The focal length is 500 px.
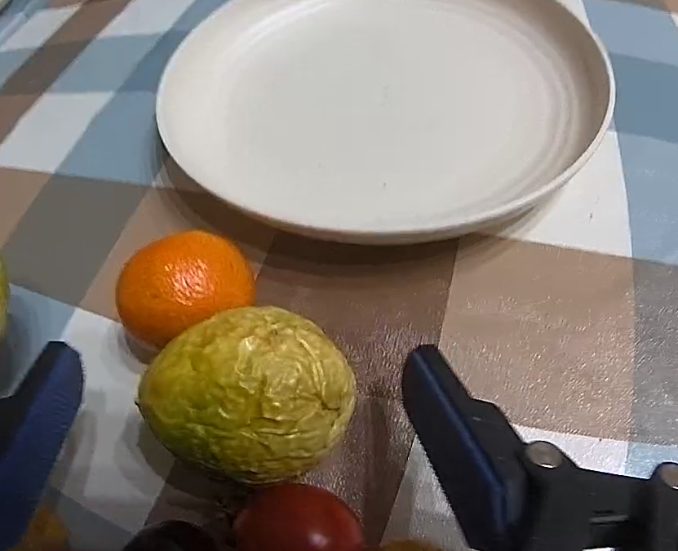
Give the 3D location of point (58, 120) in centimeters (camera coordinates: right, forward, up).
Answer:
(-15.1, 23.2, 8.4)

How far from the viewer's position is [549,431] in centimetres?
12.5

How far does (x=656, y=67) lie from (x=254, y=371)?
232 millimetres

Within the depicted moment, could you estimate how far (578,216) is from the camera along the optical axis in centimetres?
16.0

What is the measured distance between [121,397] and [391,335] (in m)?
0.09

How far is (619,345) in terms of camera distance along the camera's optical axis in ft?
0.44

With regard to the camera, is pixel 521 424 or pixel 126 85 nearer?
pixel 521 424

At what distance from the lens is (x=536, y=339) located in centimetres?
14.0

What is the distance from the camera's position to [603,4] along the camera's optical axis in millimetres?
228

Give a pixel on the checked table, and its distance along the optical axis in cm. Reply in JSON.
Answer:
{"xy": [666, 314], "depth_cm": 13.6}

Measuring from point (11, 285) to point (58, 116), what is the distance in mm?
115

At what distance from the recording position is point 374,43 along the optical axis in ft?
0.71

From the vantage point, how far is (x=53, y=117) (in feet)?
0.77

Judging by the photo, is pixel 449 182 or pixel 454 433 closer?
pixel 454 433

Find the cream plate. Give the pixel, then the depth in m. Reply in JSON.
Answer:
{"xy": [389, 94], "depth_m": 0.198}

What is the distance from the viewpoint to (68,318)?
162mm

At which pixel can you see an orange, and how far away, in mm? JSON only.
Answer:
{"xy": [185, 286], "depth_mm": 129}

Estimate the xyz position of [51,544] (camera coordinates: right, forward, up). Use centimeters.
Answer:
(-7.7, 11.2, -8.1)

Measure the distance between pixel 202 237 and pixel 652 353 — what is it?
0.465 feet

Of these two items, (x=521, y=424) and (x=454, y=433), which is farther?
(x=521, y=424)
